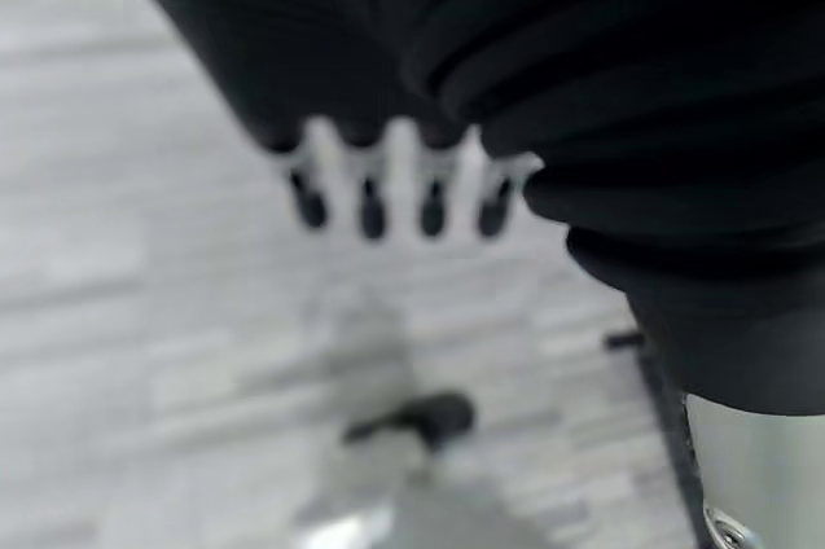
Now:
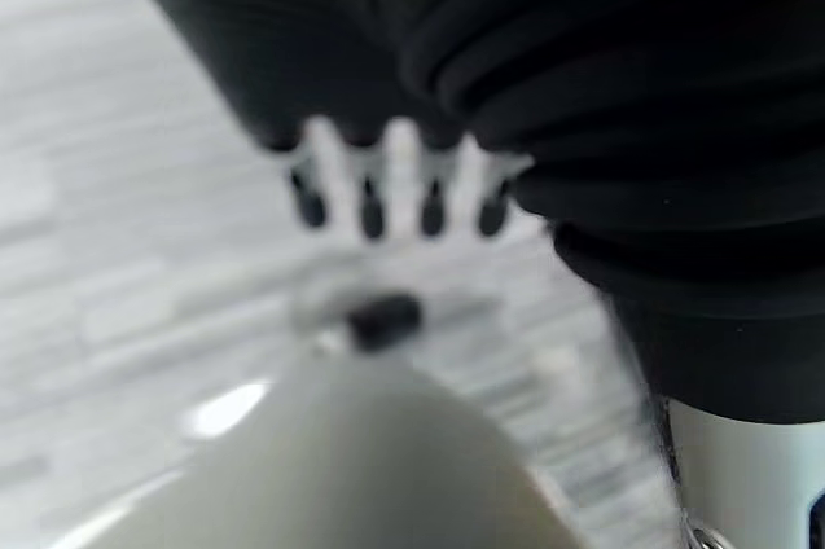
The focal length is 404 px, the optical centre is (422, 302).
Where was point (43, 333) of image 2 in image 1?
[114, 394]
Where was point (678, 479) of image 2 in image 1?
on the gripper
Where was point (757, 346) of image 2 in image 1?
on the gripper
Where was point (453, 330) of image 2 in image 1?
[508, 437]
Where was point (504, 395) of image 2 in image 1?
[554, 514]
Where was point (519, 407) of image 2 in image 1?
[570, 529]
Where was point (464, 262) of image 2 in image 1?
[526, 364]
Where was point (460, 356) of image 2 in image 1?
[512, 466]
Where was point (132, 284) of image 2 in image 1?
[204, 354]
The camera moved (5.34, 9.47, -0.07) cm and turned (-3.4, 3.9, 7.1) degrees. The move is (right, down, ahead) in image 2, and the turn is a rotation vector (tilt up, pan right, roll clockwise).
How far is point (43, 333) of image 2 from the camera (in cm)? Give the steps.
Same point in image 1: (114, 394)
Lens distortion: small
Corrected for the turn = (114, 394) rotated by (3.4, -3.9, -7.1) degrees = (86, 414)
Disparity in y = 414 - 333 = 81 px
Pixels from centre = 414 - 302 = 112 px
Depth = (focal length × move down - pixels from centre × move ahead) / disparity = (404 × 9.47 - 112 × (-0.07)) / 81 = (3825.88 - (-7.84)) / 81 = 3833.72 / 81 = 47.3 cm
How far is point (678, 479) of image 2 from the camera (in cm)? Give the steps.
Same point in image 1: it moves with the camera, so can't triangulate
Depth ≈ 12.7 cm
